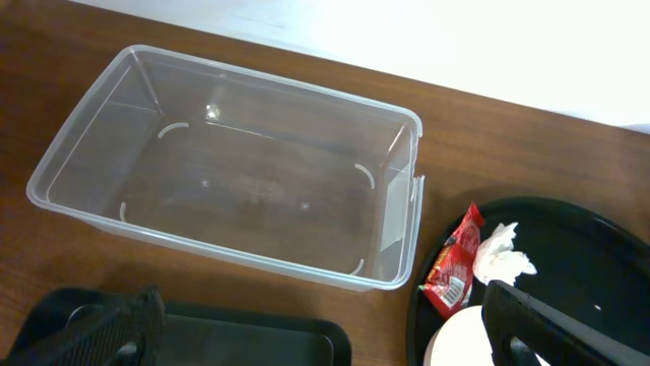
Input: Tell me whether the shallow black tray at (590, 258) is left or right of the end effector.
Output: right
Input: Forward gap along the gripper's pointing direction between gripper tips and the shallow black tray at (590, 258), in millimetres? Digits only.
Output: 249
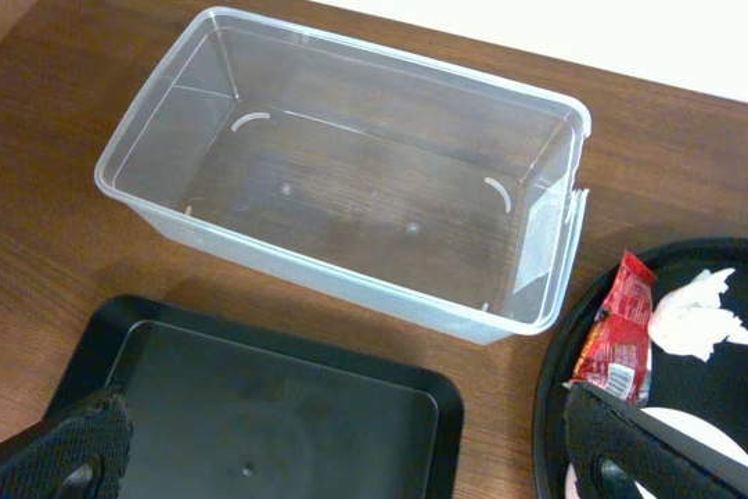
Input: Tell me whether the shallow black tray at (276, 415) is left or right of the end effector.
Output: left
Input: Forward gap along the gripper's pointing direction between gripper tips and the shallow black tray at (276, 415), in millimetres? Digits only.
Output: 172
